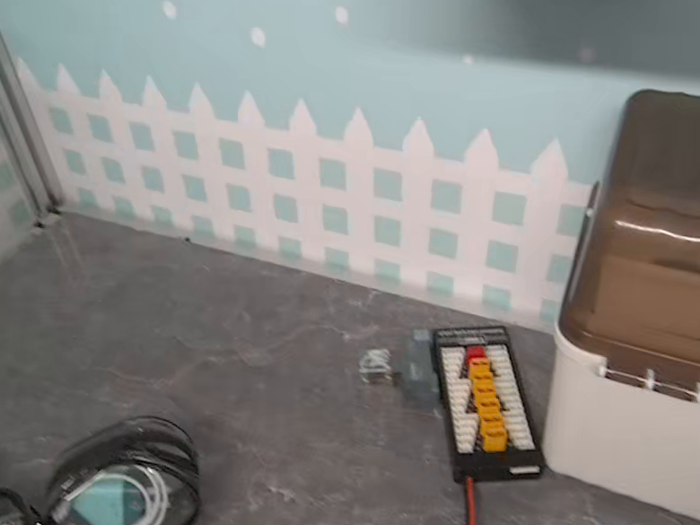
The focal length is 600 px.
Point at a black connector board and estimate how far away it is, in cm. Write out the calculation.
Location: (492, 426)
Edge pixels: (444, 410), (523, 397)
Span in pixels = √((523 - 444)² + (410 - 397)²) = 80 px
Real span ≈ 6.6 cm
Depth = focal length × real span / span in pixels = 600 × 6.6 / 80 = 49.5 cm
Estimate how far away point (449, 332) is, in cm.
54.5
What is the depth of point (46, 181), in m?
0.788
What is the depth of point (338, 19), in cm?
52.0
